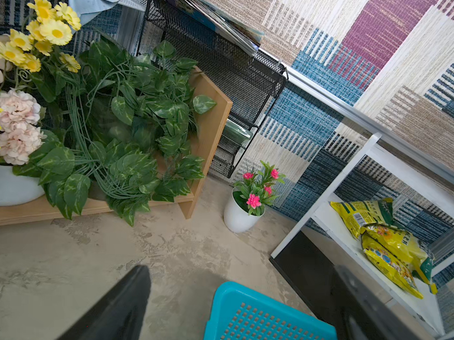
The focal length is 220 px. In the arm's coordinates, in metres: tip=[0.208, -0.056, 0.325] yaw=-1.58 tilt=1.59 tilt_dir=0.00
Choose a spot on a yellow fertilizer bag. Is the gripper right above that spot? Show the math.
Yellow fertilizer bag: at (390, 265)
Where the gripper would land: below the picture
Gap right in the picture ≈ 0.377 m
Gap up in the picture ≈ 0.220 m
Picture right, in the arm's axes = (cos(yaw), sin(yaw)) = (cos(-1.58), sin(-1.58)) = (-0.009, -1.000)
Picture up, in the arm's axes = (-sin(yaw), cos(yaw)) = (1.000, -0.009)
Move = gap right · picture right + gap up · picture up = 0.377 · (-0.009, -1.000) + 0.220 · (1.000, -0.009) = (0.217, -0.379) m
Goal = tip + move = (0.208, -0.056) + (0.217, -0.379) = (0.425, -0.435) m
Length of the move = √(0.217² + (-0.379)²) = 0.437 m
Lined up (within 0.02 m)? 0.437 ≥ 0.02, so no
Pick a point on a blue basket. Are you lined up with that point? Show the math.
Blue basket: at (253, 323)
Where the gripper would land: below the picture
Gap right in the picture ≈ 0.154 m
Gap up in the picture ≈ 0.135 m
Picture right, in the arm's axes = (cos(yaw), sin(yaw)) = (cos(-1.58), sin(-1.58)) = (-0.009, -1.000)
Picture up, in the arm's axes = (-sin(yaw), cos(yaw)) = (1.000, -0.009)
Move = gap right · picture right + gap up · picture up = 0.154 · (-0.009, -1.000) + 0.135 · (1.000, -0.009) = (0.134, -0.155) m
Goal = tip + move = (0.208, -0.056) + (0.134, -0.155) = (0.342, -0.211) m
Length of the move = √(0.134² + (-0.155)²) = 0.205 m
Lined up (within 0.02 m)? 0.205 ≥ 0.02, so no
